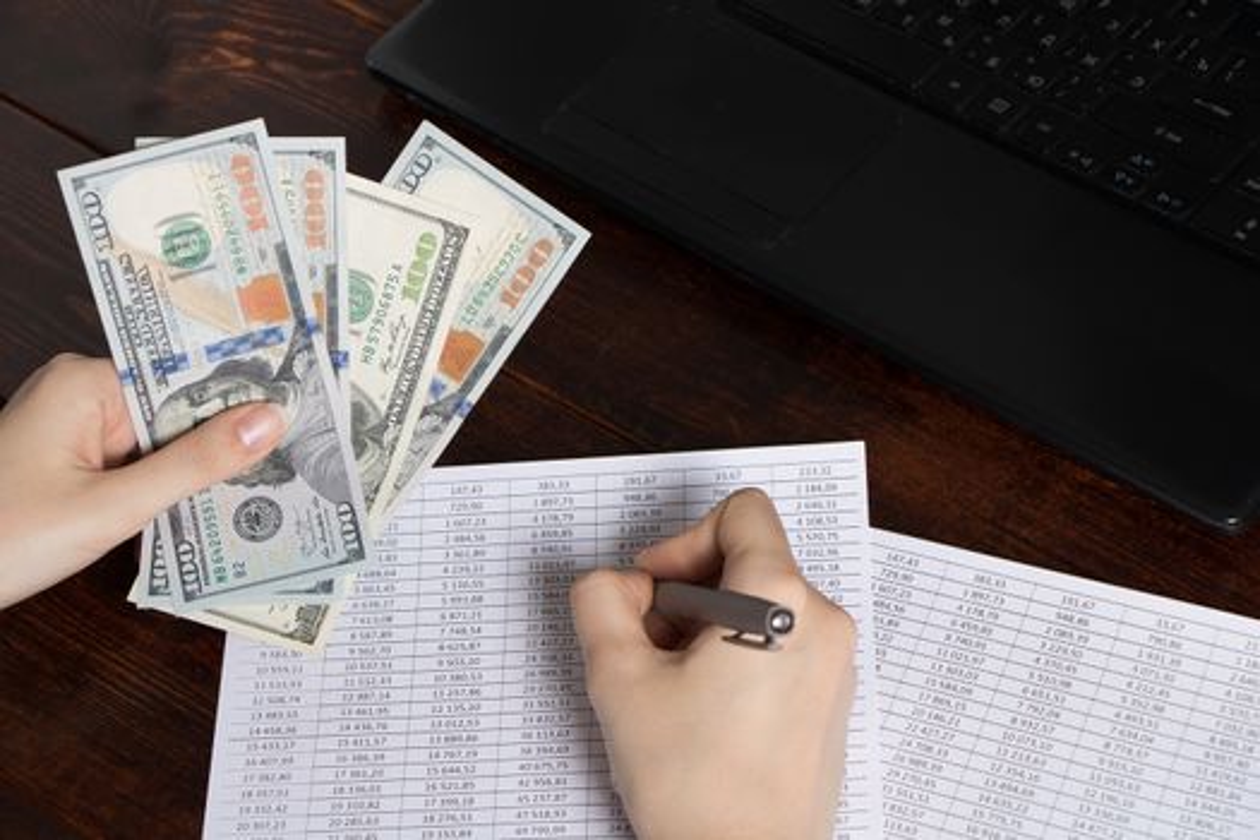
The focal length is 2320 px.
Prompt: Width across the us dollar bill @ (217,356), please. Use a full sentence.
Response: The estimated width of the us dollar bill @ (217,356) is 7.1 centimeters.

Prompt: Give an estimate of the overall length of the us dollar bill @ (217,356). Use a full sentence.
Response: Measured along its longest side, the us dollar bill @ (217,356) is about 16.1 centimeters.

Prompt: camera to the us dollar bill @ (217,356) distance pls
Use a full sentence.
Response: From the viewpoint of this photo, the us dollar bill @ (217,356) is 81.7 centimeters away.

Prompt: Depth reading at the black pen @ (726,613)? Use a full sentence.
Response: The estimated depth of the black pen @ (726,613) from the camera is 71.1 centimeters.

